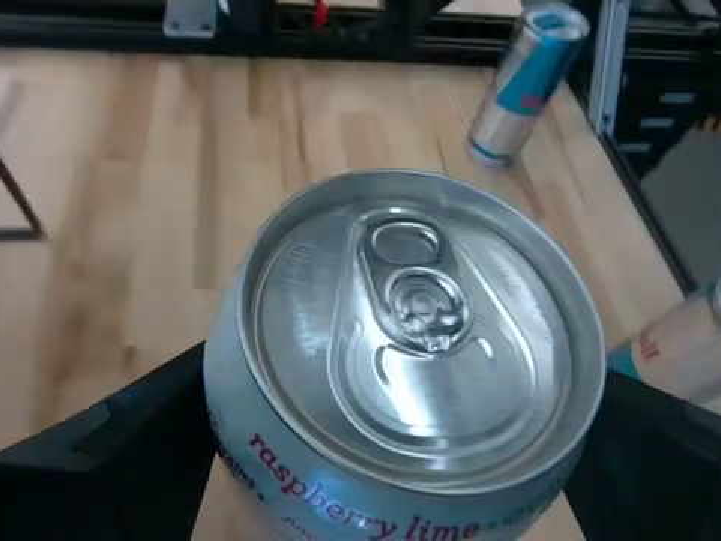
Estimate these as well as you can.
how should u move the fingers to reach the silver-and-blue can at 550,32 (side, height, depth)
right by 15.1 centimetres / up by 10.3 centimetres / forward by 30.6 centimetres
What's the camera's distance to the red-and-white canned beverage at 407,361?
7.6 centimetres
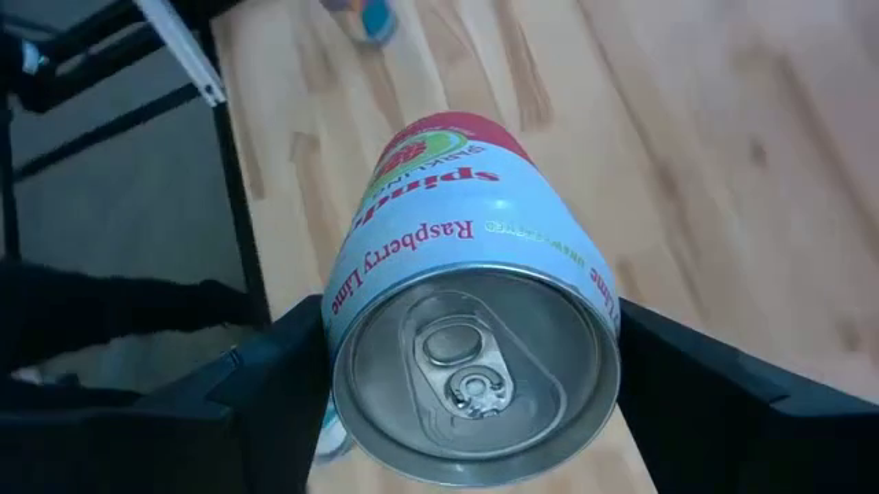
how should u move the fingers to reach the lid at 477,376 (side, height, depth)
left by 0.2 centimetres / down by 0.4 centimetres / back by 1.6 centimetres
What's the camera's distance to the can at 471,302?
9.0 centimetres
